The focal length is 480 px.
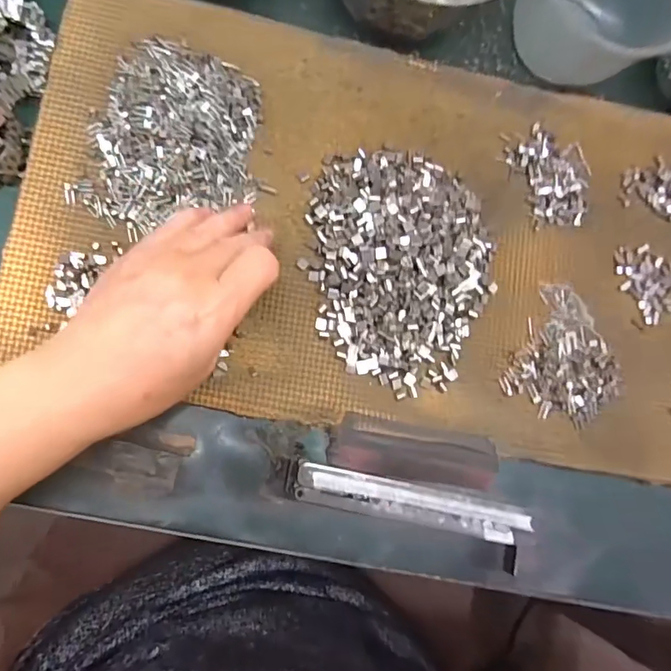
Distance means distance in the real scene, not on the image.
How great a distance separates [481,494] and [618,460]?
0.097m

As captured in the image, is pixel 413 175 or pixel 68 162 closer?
pixel 68 162

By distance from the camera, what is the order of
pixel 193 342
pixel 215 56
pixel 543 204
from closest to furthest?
pixel 193 342 < pixel 215 56 < pixel 543 204

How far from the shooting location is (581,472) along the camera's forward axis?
0.351 metres

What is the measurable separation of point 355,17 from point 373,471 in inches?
12.45

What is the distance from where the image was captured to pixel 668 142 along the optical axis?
40.1cm

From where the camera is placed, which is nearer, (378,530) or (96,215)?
(96,215)

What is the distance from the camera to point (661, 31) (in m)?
0.382

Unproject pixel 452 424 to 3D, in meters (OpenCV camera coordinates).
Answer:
(0.072, 0.058, 0.329)

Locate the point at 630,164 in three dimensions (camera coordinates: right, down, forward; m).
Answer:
(0.208, -0.124, 0.394)

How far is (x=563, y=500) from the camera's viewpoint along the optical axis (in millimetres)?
350

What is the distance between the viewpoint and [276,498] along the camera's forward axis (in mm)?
295

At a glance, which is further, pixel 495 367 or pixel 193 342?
pixel 495 367

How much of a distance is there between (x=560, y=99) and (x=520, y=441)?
0.788 feet

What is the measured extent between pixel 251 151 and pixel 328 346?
13.6 centimetres

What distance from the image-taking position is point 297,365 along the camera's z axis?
0.303 m

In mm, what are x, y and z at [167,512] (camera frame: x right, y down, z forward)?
(-102, 106, 276)

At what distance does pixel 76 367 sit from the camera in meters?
0.208

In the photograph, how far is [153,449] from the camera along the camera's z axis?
0.902 feet

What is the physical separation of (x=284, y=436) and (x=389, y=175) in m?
0.181

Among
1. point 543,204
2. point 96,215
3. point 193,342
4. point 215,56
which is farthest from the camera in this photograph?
point 543,204

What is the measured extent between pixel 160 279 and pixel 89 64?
0.595ft

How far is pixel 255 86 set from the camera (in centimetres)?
31.9
